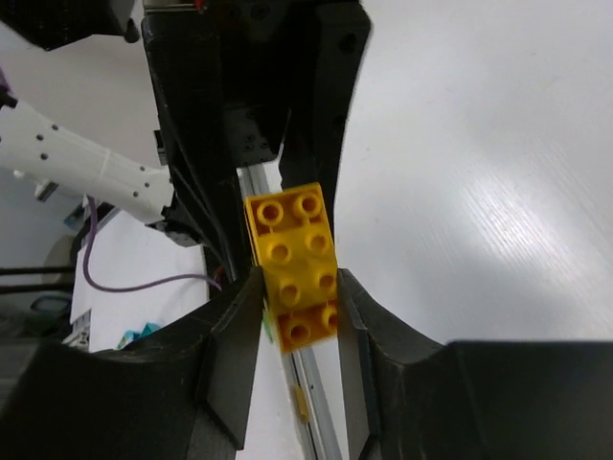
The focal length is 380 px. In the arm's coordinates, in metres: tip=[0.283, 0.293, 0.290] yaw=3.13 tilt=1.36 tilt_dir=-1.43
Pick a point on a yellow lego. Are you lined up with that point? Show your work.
Yellow lego: at (292, 244)
Where the gripper would land, going straight down: (300, 275)
Error right in the image ≈ 0.001 m
Error up in the image ≈ 0.010 m
Image right, in the arm's axes = (cos(yaw), sin(yaw)) = (cos(3.13), sin(3.13)) = (-1.000, 0.012)
Image up, in the arm's axes = (-sin(yaw), cos(yaw)) = (-0.012, -1.000)
Move = error right × image right + error up × image up = 0.001 × (-1.000, 0.012) + 0.010 × (-0.012, -1.000) = (-0.001, -0.010) m
Target = tip + move = (0.283, 0.293) + (-0.001, -0.010) = (0.282, 0.283) m
Distance to move = √((-0.001)² + (-0.010)²) = 0.010 m
Lined up (within 0.02 m)? 0.010 < 0.02, so yes
